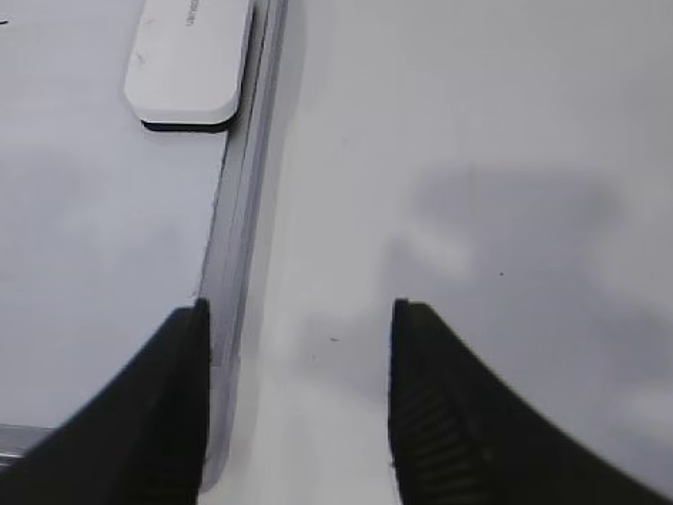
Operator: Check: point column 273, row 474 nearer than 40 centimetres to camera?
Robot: yes
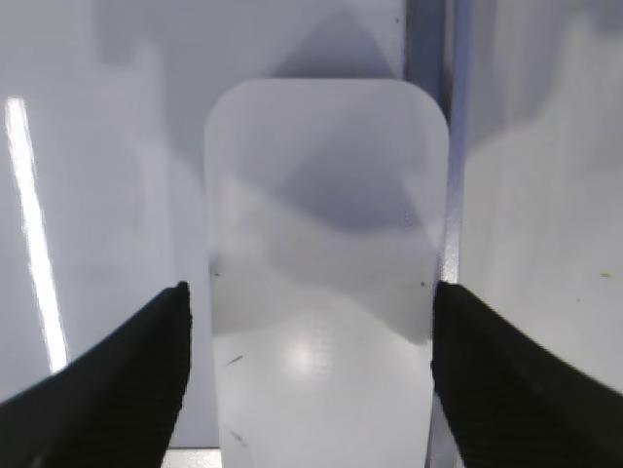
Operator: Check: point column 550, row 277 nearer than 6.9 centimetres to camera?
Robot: no
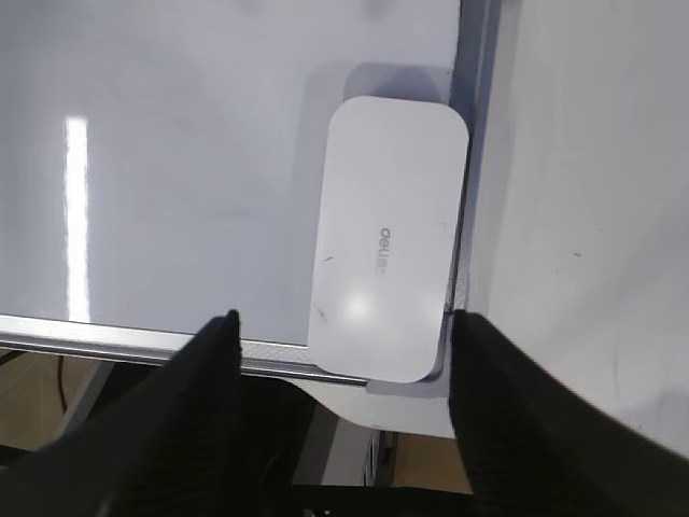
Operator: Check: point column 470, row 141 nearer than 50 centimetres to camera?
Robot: yes
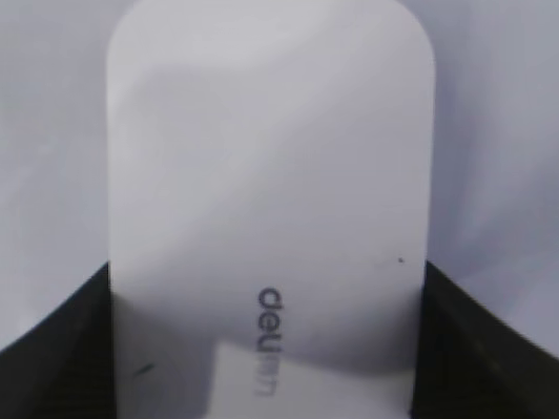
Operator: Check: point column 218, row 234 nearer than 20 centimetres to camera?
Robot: yes
